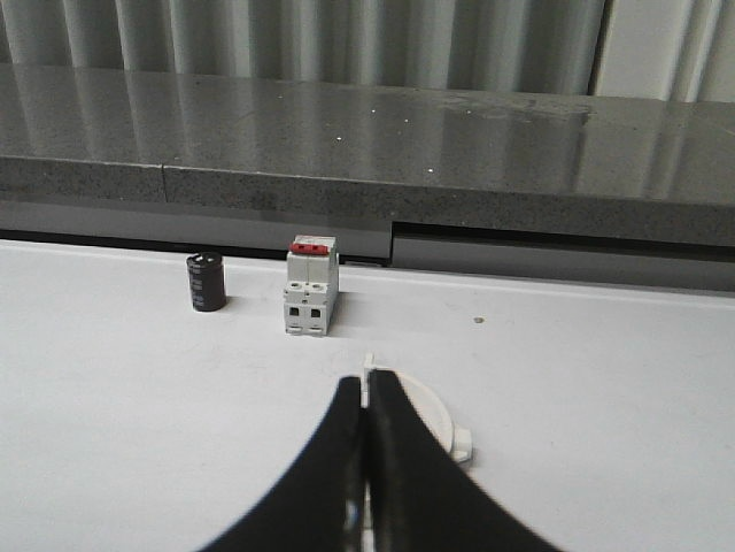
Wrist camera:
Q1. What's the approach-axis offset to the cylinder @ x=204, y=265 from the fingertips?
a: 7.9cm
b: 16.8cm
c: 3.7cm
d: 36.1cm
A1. d: 36.1cm

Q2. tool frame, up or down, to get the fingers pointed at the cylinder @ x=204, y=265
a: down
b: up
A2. a: down

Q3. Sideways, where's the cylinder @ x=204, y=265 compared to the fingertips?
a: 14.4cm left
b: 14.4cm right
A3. a: 14.4cm left

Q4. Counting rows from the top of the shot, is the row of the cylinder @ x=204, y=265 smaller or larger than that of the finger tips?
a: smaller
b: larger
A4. a: smaller

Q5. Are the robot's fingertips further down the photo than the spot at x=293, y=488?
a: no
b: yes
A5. a: no

